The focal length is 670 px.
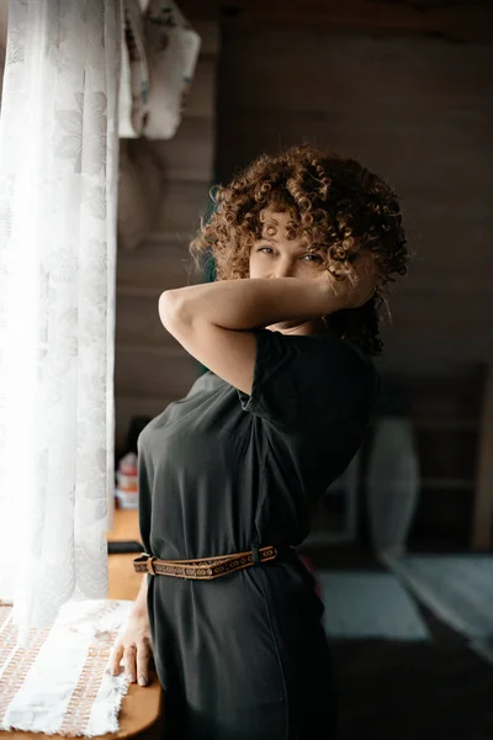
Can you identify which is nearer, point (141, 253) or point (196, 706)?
point (196, 706)

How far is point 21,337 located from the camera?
85 cm

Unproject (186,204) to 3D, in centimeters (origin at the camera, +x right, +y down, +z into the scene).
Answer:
(-21, -57, 233)

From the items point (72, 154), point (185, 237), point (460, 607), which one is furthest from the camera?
point (460, 607)

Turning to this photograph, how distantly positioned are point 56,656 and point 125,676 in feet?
0.38

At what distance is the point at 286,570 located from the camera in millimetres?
935

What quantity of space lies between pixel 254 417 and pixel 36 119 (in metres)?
0.48

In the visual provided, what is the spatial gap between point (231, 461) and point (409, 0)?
2245 mm

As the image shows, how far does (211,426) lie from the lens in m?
0.92

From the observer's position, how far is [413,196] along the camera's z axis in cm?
299

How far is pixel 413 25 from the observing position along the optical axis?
2.49 metres

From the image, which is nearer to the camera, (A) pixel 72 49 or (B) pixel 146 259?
(A) pixel 72 49

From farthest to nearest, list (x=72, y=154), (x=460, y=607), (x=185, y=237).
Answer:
(x=460, y=607), (x=185, y=237), (x=72, y=154)

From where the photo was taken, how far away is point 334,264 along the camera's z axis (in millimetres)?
852

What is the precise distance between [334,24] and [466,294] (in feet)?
4.65

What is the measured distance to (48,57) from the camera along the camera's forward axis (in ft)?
2.83

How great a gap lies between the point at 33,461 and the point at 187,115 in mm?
1757

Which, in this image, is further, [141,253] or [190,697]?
[141,253]

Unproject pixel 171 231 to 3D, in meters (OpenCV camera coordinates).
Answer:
(-0.26, -0.48, 2.32)

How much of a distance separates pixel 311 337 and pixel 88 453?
34 centimetres

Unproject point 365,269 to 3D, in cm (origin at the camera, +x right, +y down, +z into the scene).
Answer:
(16, -13, 89)

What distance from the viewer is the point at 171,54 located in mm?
1737

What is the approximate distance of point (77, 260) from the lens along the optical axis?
0.87 metres
